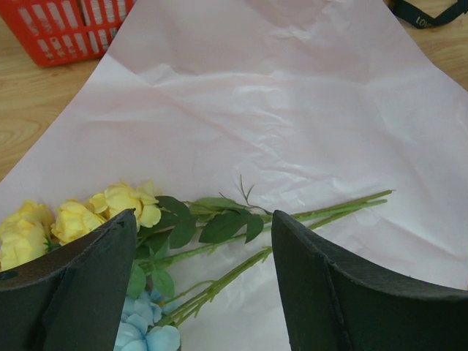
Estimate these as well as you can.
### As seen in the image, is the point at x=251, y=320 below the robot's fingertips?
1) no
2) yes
2

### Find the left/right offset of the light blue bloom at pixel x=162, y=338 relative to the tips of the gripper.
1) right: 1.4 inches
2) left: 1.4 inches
2

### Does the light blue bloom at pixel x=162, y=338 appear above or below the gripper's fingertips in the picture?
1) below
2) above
1

